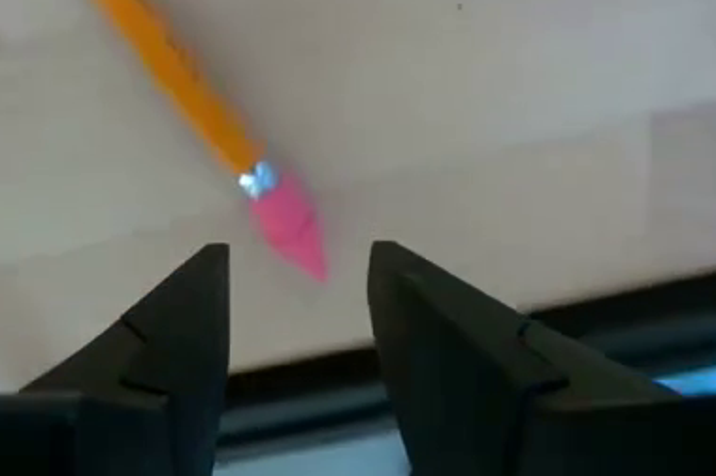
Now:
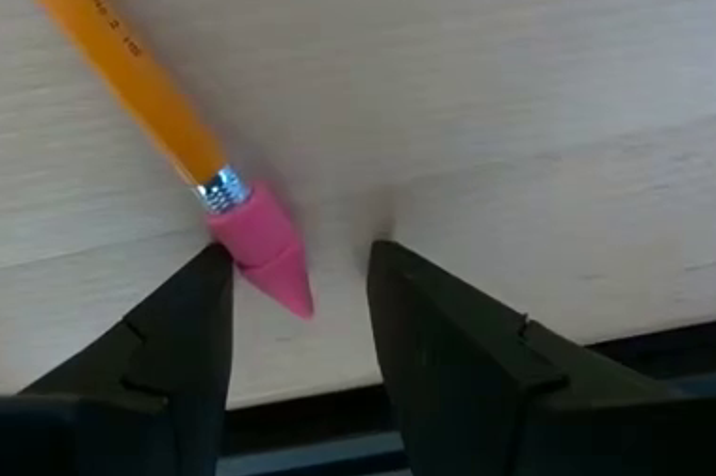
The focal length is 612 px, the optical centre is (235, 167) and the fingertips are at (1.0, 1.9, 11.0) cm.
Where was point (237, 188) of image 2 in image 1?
[269, 177]
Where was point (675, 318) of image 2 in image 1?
[618, 283]
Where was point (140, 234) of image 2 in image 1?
[194, 215]
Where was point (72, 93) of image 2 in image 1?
[146, 109]
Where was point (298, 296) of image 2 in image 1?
[314, 263]
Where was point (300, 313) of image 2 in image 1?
[316, 277]
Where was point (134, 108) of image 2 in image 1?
[195, 118]
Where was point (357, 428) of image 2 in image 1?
[351, 384]
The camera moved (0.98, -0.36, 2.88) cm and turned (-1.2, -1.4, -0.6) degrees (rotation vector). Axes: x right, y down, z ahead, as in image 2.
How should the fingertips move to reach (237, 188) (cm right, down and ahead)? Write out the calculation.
In image 1: (269, 177)
Lens distortion: small
Without the rotation = (269, 177) rotated by (1.2, 1.4, 0.6) degrees = (284, 165)
Disparity in x = 284 - 237 = 47 px
Pixels from centre = 284 - 235 = 49 px
Depth = (focal length * move right - pixels from centre * move ahead) / disparity = (612 * 0.98 - 49 * 2.88) / 47 = (599.76 - 141.12) / 47 = 458.64 / 47 = 9.8 cm
Right of the camera = (x - centre x) * depth / focal length = (237 - 235) * 9.8 / 612 = 0.0 cm
Down from the camera = (y - centre y) * depth / focal length = (188 - 167) * 9.8 / 612 = 0.3 cm
Offset = (right, down, depth) - fingertips = (0.0, 0.3, 9.8) - (1.0, 1.9, 11.0) = (-1.0, -1.6, -1.2) cm
Between the fingers? no
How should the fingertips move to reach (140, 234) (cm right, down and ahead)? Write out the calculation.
In image 1: (194, 215)
Lens distortion: small
Without the rotation = (194, 215) rotated by (1.2, 1.4, 0.6) degrees = (209, 202)
Disparity in x = 209 - 140 = 69 px
Pixels from centre = 209 - 235 = -26 px
Depth = (focal length * move right - pixels from centre * move ahead) / disparity = (612 * 0.98 - (-26) * 2.88) / 69 = (599.76 - (-74.88)) / 69 = 674.64 / 69 = 9.8 cm
Right of the camera = (x - centre x) * depth / focal length = (140 - 235) * 9.8 / 612 = -1.5 cm
Down from the camera = (y - centre y) * depth / focal length = (234 - 167) * 9.8 / 612 = 1.1 cm
Offset = (right, down, depth) - fingertips = (-1.5, 1.1, 9.8) - (1.0, 1.9, 11.0) = (-2.5, -0.8, -1.2) cm
Between the fingers? maybe
